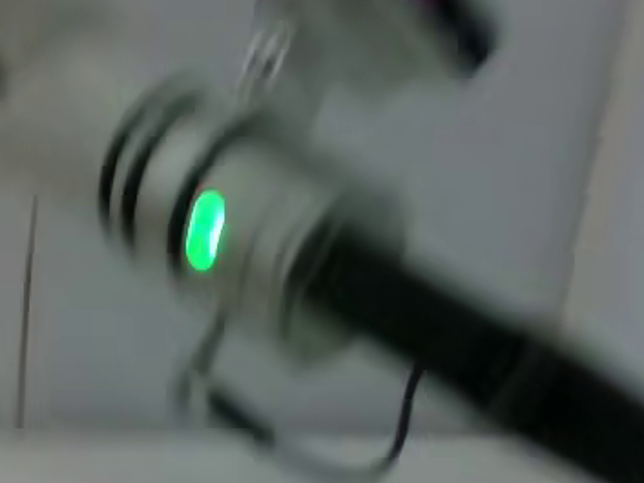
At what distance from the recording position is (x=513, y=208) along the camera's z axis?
0.816m

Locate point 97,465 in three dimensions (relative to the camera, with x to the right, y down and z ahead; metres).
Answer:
(-0.146, 0.147, 0.714)

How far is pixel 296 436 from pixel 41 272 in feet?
0.723

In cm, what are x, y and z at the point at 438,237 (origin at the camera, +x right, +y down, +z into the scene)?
(8.4, -0.3, 79.8)

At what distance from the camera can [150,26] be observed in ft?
2.277

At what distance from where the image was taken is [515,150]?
806mm

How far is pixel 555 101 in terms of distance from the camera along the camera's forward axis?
0.809 m

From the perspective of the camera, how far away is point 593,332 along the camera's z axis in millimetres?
807

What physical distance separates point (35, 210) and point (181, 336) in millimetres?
130

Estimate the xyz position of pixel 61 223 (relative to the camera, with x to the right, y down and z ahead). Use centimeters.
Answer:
(-16.5, -1.2, 69.6)

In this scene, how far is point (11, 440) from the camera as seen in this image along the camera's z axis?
0.718m

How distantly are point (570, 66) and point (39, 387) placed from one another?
0.434 metres

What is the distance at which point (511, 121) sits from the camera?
799mm

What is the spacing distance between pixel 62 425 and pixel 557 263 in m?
0.380

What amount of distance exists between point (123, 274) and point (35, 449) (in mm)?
131

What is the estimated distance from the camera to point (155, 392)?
2.432ft

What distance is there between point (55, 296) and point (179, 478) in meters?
0.143

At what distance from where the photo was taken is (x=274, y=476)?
0.727 meters
